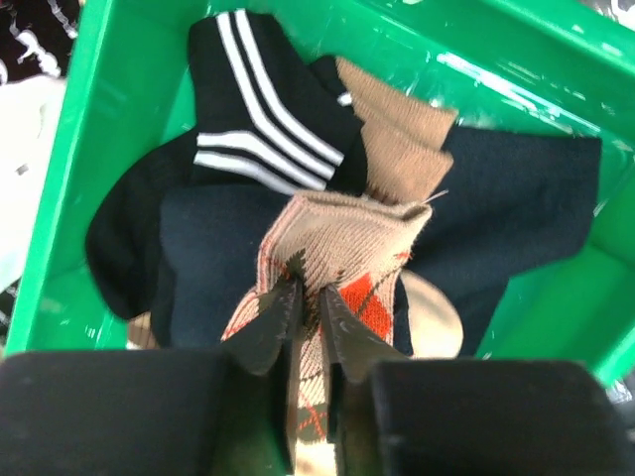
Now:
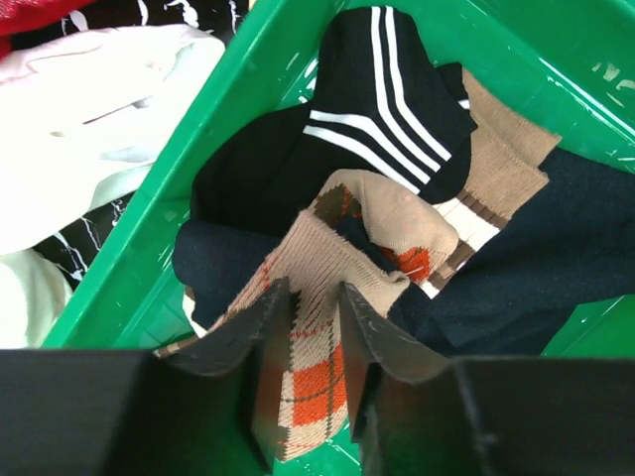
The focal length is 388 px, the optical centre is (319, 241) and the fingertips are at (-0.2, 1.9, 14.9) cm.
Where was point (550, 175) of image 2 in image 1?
[454, 154]
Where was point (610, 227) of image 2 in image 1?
[527, 197]
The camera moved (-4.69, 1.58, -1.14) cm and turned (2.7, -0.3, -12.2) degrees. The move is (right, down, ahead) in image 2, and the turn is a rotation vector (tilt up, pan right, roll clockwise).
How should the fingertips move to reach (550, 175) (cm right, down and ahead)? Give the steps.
Same point in image 1: (454, 154)
Lens distortion: small
Corrected for the turn = (454, 154) rotated by (-2.7, 0.3, 12.2) degrees = (469, 203)
Disparity in x = 469 - 550 = -81 px
Pixels from centre = 469 - 319 = 150 px
Depth = (focal length * move right - pixels from centre * move ahead) / disparity = (388 * (-4.69) - 150 * (-1.14)) / (-81) = (-1819.72 - (-171)) / (-81) = -1648.72 / (-81) = 20.4 cm
Right of the camera: about 12.3 cm
Down from the camera: about -3.5 cm
From the fingertips = (right, down, depth) - fingertips = (12.3, -3.5, 20.4) - (-0.2, 1.9, 14.9) = (12.5, -5.4, 5.5) cm
Would the fingertips close on that exact spot? no
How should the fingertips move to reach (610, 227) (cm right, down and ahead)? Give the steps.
Same point in image 1: (527, 197)
Lens distortion: small
Corrected for the turn = (527, 197) rotated by (-2.7, 0.3, 12.2) degrees = (532, 260)
Disparity in x = 532 - 610 = -78 px
Pixels from centre = 532 - 319 = 213 px
Depth = (focal length * move right - pixels from centre * move ahead) / disparity = (388 * (-4.69) - 213 * (-1.14)) / (-78) = (-1819.72 - (-242.82)) / (-78) = -1576.9 / (-78) = 20.2 cm
Right of the camera: about 15.4 cm
Down from the camera: about -0.7 cm
From the fingertips = (right, down, depth) - fingertips = (15.4, -0.7, 20.2) - (-0.2, 1.9, 14.9) = (15.6, -2.6, 5.3) cm
Would the fingertips close on that exact spot? no
